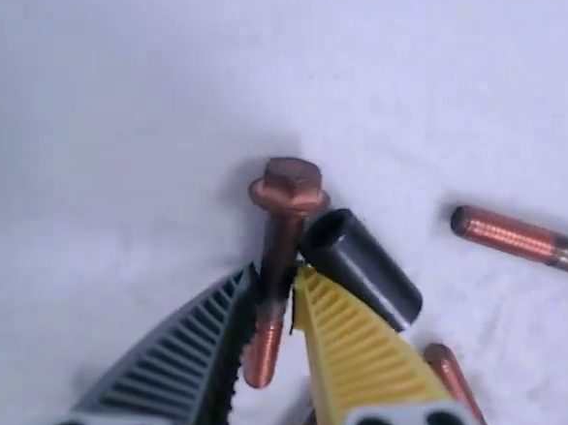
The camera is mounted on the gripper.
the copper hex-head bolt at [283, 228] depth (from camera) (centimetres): 11.1
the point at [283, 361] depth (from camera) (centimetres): 14.5
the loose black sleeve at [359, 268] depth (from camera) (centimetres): 11.8
